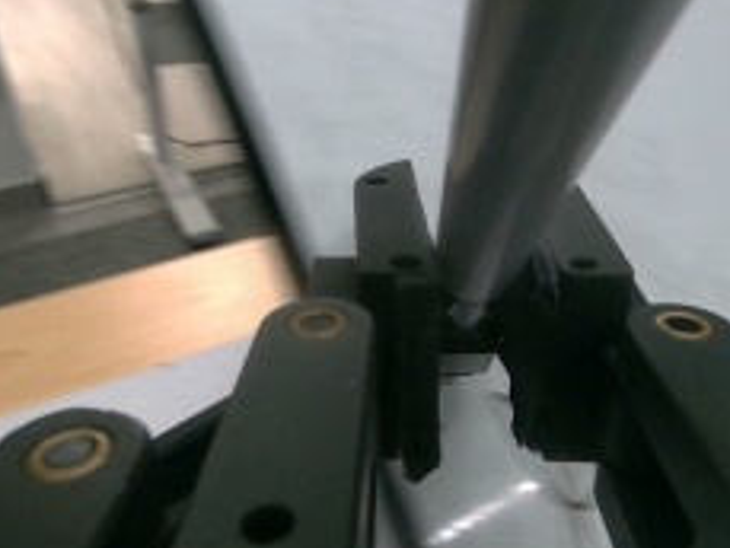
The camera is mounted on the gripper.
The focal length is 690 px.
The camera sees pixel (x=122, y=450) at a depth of 6 centimetres.
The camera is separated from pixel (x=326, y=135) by 13 centimetres.
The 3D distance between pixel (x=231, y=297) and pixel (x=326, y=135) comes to 26 centimetres.
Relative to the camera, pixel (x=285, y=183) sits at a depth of 12 centimetres.
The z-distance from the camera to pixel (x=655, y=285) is 15 centimetres.
